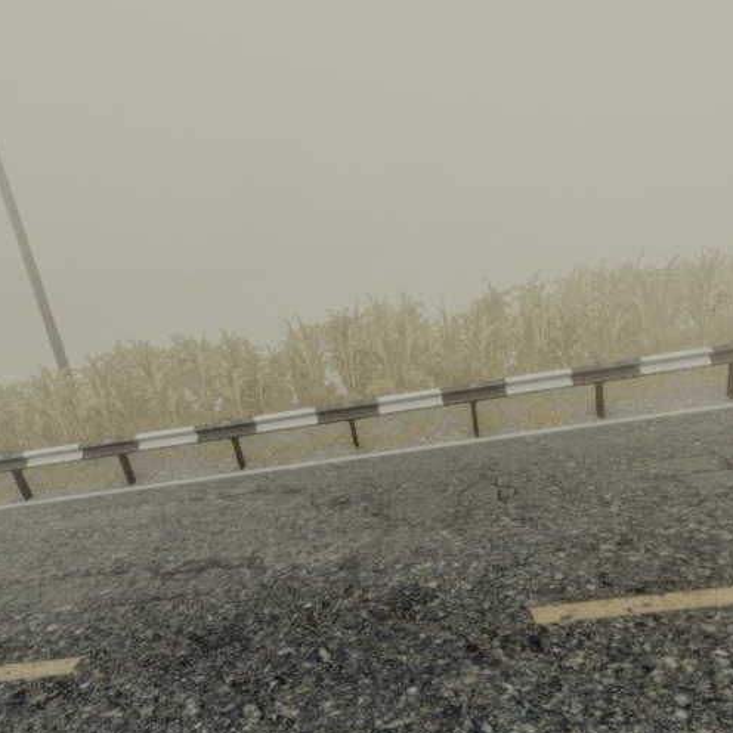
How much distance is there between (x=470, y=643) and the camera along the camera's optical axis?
3693 millimetres

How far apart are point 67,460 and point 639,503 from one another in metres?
8.46

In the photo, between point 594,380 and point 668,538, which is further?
point 594,380

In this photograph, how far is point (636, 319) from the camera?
10270 mm

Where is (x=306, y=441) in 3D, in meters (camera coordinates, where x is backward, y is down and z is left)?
(-8.87, 1.42, 1.13)

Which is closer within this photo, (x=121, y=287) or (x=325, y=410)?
(x=325, y=410)

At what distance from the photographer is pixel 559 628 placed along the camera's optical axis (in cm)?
368

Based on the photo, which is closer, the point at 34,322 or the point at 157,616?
the point at 157,616

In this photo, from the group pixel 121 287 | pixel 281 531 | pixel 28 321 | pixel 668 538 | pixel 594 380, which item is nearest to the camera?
pixel 668 538

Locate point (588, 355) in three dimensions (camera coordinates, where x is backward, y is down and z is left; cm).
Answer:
(-1146, -25, -542)

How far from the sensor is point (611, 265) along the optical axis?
978 inches

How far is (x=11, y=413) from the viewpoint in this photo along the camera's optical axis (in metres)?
11.6

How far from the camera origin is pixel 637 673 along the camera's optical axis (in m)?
3.23

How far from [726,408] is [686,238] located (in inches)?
1104

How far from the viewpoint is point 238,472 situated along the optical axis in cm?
775

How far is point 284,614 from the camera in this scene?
4.36m

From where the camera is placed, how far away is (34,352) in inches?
1358

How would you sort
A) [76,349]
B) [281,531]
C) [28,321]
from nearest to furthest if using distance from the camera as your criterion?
1. [281,531]
2. [76,349]
3. [28,321]

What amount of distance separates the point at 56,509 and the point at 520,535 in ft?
23.4

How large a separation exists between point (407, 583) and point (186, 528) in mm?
3266
